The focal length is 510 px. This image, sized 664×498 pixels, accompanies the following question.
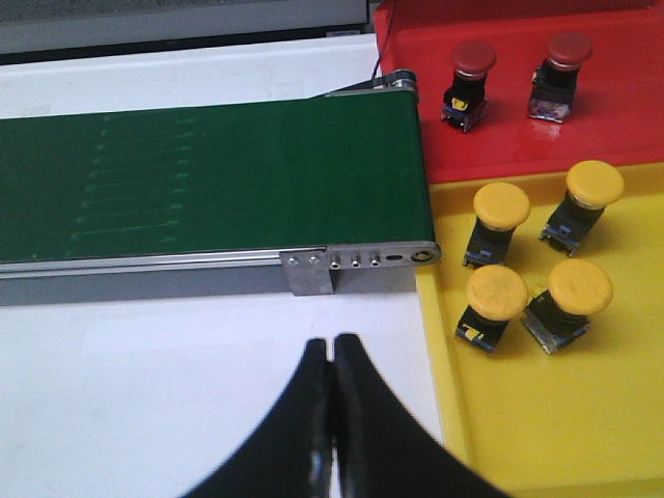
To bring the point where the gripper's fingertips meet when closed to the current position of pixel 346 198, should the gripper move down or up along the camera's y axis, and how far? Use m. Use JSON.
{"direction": "up", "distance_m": 0.060}

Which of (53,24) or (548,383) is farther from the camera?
(53,24)

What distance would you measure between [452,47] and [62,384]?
0.493 meters

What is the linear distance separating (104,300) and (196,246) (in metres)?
0.124

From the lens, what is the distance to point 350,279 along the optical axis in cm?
42.3

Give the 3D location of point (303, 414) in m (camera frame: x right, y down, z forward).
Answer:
(-0.004, 0.028, 0.080)

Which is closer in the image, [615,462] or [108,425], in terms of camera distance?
[615,462]

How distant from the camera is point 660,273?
399 millimetres

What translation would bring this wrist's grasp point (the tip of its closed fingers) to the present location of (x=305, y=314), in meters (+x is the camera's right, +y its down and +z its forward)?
(-0.022, 0.031, 0.294)

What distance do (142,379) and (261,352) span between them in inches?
3.68

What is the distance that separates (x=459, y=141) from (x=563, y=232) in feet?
0.455

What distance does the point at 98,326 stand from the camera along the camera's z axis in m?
0.423

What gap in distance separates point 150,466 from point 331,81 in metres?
0.399

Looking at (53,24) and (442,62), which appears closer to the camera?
(442,62)

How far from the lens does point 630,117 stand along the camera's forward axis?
0.483 m

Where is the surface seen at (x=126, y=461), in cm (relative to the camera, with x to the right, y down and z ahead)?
(-14.4, 15.9, 36.6)

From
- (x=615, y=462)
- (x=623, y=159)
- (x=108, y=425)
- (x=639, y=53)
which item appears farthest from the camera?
(x=639, y=53)

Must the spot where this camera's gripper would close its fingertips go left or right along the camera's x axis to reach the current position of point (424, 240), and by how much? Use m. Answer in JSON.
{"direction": "right", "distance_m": 0.064}

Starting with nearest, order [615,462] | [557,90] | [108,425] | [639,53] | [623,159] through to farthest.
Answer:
[615,462] < [108,425] < [623,159] < [557,90] < [639,53]

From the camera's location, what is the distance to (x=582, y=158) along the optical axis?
431 millimetres

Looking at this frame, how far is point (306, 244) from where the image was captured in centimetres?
36.1

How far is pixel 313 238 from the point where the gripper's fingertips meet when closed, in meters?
0.250

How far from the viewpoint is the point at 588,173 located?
1.186 feet

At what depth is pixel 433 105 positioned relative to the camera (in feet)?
1.686

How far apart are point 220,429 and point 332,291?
13.2 cm

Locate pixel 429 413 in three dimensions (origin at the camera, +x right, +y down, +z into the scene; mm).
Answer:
(71, 124, 362)

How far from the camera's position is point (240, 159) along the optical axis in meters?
0.409
